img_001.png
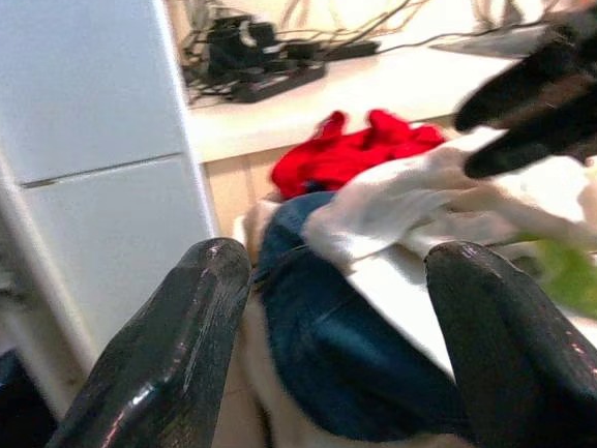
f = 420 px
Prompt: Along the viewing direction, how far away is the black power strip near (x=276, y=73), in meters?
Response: 0.838

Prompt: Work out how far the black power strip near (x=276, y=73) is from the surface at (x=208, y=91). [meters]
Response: 0.148

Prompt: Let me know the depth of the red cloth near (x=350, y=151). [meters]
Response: 0.472

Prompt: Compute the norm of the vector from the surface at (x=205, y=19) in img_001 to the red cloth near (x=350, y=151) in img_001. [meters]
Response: 0.656

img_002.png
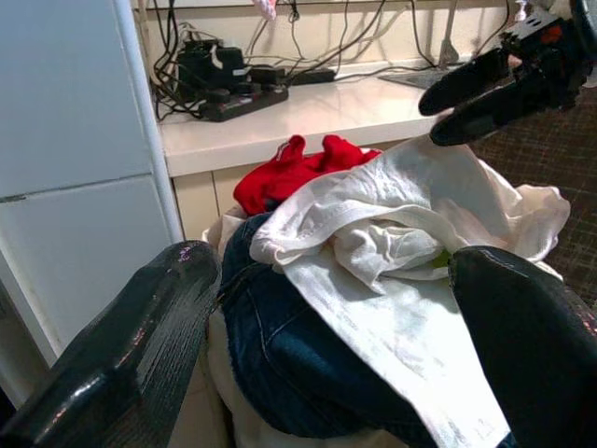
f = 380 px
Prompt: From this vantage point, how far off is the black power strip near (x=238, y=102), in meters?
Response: 0.800

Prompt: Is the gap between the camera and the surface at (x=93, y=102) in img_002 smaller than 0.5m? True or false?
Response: True

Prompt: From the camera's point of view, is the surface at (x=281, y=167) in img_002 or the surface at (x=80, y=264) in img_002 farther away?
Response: surface at (x=281, y=167) in img_002

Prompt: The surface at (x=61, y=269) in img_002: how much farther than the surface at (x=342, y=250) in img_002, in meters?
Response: 0.052

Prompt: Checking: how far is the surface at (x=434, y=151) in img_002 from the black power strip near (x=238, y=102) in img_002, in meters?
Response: 0.587

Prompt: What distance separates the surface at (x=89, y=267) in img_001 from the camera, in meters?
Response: 0.343

